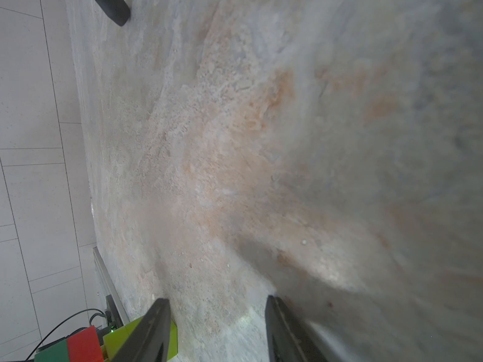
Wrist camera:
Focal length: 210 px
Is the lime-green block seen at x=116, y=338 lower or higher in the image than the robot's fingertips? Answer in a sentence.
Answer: The lime-green block seen at x=116, y=338 is lower in the image.
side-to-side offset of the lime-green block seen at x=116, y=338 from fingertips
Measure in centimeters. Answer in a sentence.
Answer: The horizontal offset in the image from the tool tip to the lime-green block seen at x=116, y=338 is 9 cm to the left.
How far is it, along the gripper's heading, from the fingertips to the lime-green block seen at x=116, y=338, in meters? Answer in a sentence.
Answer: The forward distance from the fingertips along the gripper's pointing direction to the lime-green block seen at x=116, y=338 is 0.05 m.
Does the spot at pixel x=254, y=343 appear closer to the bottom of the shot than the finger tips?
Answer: Yes.
